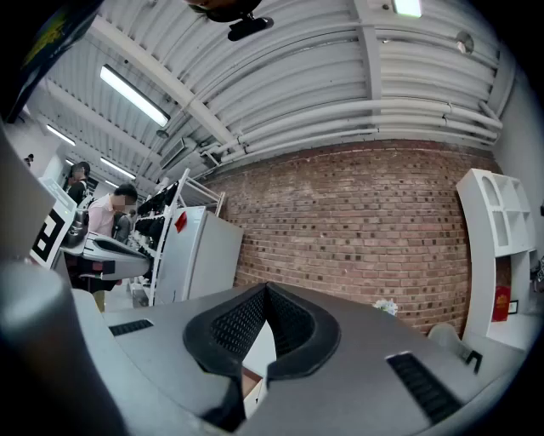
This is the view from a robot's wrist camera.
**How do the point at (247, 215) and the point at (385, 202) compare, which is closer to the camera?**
point at (385, 202)

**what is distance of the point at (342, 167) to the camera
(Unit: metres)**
1.12

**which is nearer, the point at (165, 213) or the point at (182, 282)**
point at (182, 282)

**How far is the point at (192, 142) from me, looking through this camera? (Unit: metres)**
1.69

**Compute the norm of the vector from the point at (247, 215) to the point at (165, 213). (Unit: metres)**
0.95

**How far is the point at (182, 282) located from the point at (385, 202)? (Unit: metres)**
1.65

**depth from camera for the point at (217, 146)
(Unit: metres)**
1.55

